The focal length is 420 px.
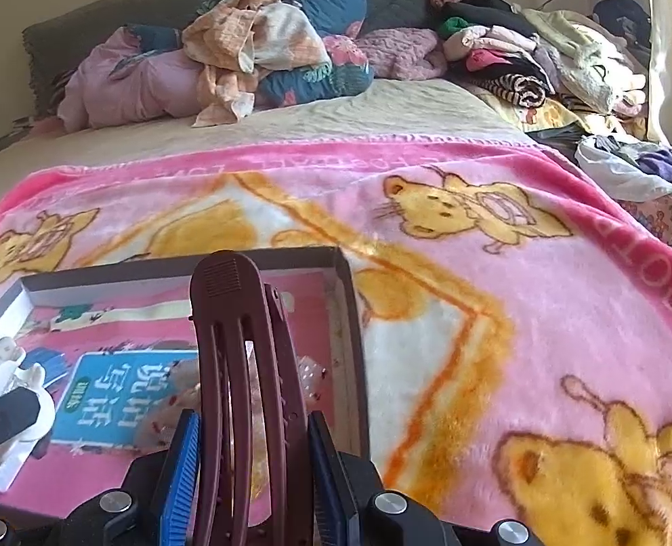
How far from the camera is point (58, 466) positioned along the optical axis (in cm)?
18.8

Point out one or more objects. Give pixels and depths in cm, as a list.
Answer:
- long maroon hair clip [246, 418]: 10.7 cm
- blue card [114, 404]: 23.0 cm
- pink bear-print blanket [561, 296]: 32.1 cm

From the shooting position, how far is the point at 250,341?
120 mm

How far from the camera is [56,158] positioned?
0.973 m

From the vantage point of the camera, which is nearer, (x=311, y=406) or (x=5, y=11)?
(x=311, y=406)

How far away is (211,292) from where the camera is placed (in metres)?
0.123

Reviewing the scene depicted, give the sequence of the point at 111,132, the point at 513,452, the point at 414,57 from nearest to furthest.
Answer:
the point at 513,452 → the point at 111,132 → the point at 414,57

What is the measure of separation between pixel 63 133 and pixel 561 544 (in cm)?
182.1

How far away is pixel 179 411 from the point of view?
0.194 meters

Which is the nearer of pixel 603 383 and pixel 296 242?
pixel 603 383

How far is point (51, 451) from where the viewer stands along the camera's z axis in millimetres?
196

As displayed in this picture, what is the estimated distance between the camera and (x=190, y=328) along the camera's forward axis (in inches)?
11.73

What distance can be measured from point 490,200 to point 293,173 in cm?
26.0

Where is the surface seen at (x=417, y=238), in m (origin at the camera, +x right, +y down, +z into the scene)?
(0.080, -0.035, 0.403)

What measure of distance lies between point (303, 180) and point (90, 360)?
1.189 ft

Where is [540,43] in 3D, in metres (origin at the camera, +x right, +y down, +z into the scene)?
(0.842, -0.897, 1.307)

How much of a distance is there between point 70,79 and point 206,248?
1734 mm

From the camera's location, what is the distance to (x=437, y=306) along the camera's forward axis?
0.316 meters
